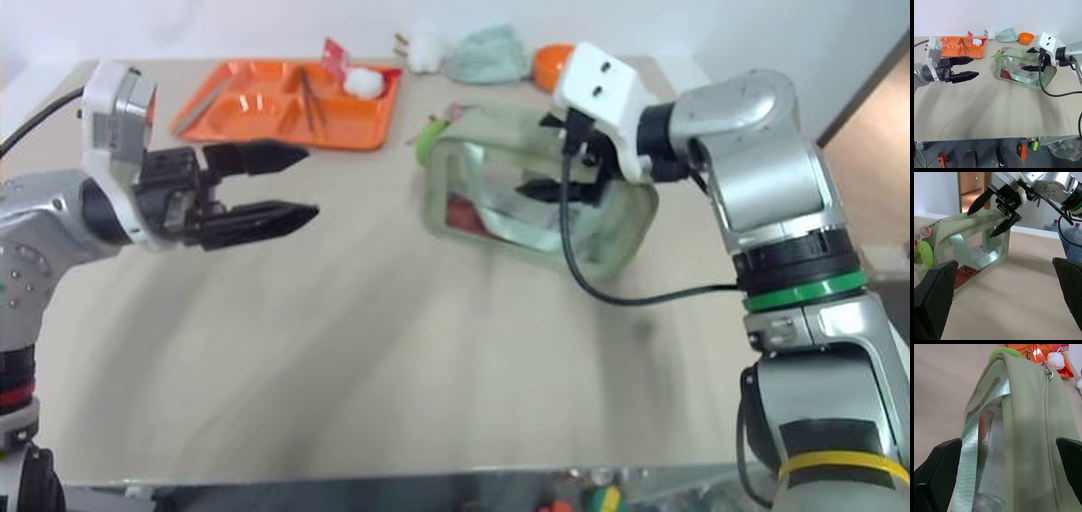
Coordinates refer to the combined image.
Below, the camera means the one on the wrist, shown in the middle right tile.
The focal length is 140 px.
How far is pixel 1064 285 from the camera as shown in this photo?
0.295ft

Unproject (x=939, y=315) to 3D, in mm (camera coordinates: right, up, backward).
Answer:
(-29, -30, -67)

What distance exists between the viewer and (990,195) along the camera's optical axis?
30.4cm

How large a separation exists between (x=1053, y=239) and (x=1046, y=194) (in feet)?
1.20

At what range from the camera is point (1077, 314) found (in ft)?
0.24

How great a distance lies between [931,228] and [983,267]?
164mm

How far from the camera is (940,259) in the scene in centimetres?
24.5

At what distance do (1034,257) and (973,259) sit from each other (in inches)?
9.40

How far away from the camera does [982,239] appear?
400 millimetres

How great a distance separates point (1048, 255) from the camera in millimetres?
501

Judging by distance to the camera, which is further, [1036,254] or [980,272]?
[1036,254]

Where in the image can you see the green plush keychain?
[917, 255]

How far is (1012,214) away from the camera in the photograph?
0.31 metres

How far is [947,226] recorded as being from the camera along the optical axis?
9.90 inches

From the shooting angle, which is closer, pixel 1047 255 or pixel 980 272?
pixel 980 272

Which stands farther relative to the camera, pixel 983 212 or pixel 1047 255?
pixel 1047 255

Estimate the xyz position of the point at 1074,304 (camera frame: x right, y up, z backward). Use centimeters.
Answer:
(4.3, -2.7, -7.8)

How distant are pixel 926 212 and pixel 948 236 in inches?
28.20
